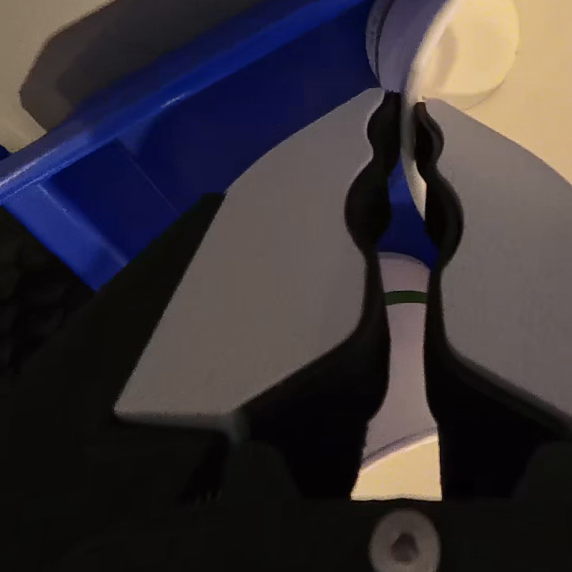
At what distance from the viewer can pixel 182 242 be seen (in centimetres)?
9.0

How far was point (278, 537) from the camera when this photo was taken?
57 millimetres

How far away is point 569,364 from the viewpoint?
0.220 feet

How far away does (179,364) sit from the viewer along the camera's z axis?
75 mm

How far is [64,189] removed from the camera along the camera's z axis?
19.1cm

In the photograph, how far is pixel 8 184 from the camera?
5.14 inches

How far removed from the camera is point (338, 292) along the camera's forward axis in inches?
3.14

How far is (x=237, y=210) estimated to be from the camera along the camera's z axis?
0.094m
